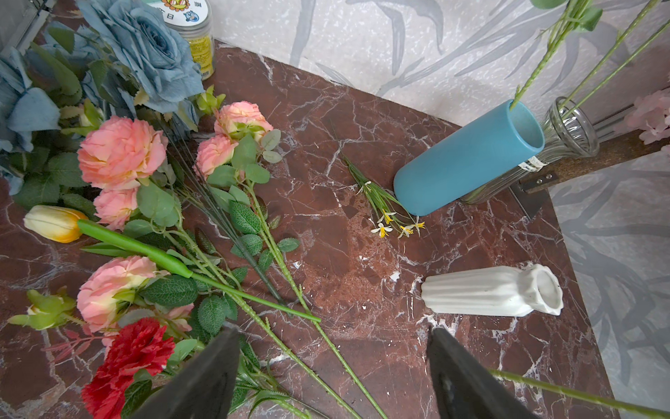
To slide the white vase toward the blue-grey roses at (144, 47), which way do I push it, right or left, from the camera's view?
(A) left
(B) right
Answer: (A)
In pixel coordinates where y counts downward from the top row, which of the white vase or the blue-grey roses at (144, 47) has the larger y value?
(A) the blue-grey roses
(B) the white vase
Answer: (B)
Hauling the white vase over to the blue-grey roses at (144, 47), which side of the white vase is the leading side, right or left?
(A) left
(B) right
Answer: (A)
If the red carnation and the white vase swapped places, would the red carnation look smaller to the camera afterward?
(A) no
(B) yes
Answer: (B)
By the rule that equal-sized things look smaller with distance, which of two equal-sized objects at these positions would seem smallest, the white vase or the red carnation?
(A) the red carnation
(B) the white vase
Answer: (B)
